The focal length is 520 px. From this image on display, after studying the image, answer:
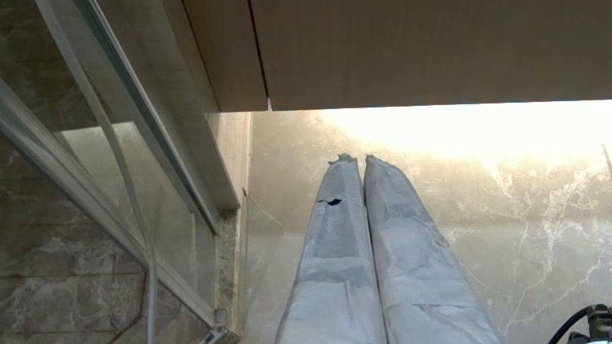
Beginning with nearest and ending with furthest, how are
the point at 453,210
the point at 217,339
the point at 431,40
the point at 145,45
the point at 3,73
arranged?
1. the point at 3,73
2. the point at 145,45
3. the point at 431,40
4. the point at 217,339
5. the point at 453,210

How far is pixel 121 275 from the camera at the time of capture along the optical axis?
26.14 inches

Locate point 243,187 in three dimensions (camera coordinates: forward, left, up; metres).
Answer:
(0.721, 0.091, -0.021)

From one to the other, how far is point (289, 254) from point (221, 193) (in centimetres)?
13.5

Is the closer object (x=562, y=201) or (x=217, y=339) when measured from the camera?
(x=217, y=339)

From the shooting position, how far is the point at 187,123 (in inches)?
19.89

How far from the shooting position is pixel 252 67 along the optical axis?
1.689 ft

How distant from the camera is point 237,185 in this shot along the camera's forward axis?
674mm

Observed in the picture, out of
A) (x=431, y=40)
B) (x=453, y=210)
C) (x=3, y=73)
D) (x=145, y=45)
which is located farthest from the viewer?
(x=453, y=210)

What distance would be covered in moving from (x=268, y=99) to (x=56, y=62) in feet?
1.026

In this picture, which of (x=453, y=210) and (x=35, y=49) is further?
(x=453, y=210)

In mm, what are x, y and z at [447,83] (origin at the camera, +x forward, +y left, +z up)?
(548, -147, 93)

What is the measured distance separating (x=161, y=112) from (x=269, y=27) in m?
0.122

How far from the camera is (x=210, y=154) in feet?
1.841

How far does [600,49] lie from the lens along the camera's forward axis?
1.656 feet

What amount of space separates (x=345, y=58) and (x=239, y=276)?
31.5 cm

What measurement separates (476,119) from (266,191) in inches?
13.74

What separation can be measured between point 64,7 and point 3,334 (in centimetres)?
48.9

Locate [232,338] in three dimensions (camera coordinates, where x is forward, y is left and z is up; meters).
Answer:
(0.609, 0.092, -0.201)

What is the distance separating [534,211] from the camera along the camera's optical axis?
0.740m

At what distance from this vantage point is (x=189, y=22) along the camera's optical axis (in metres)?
0.460

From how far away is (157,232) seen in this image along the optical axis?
436 millimetres

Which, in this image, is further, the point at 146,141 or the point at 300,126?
the point at 300,126
